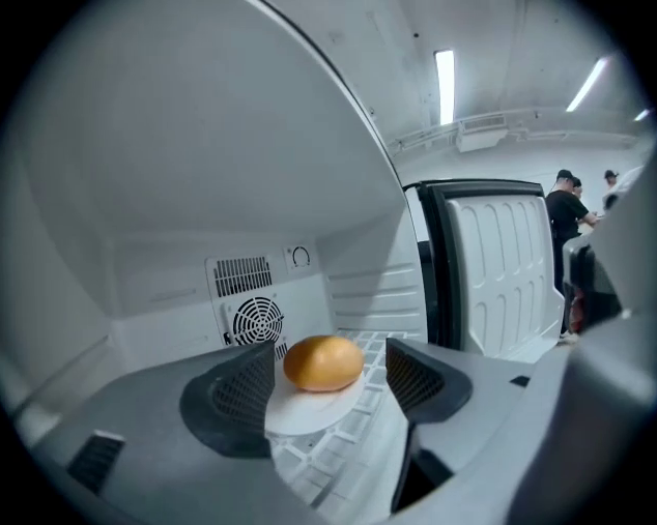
front-most of the fan grille at pixel x=255, y=322, pixel x=434, y=246:
The fan grille at pixel x=255, y=322.
estimated 3D distance, pixel x=333, y=181 to pixel x=388, y=173:
2.3 in.
pixel x=325, y=308-pixel x=333, y=181 closer to camera:
Pixel x=333, y=181.
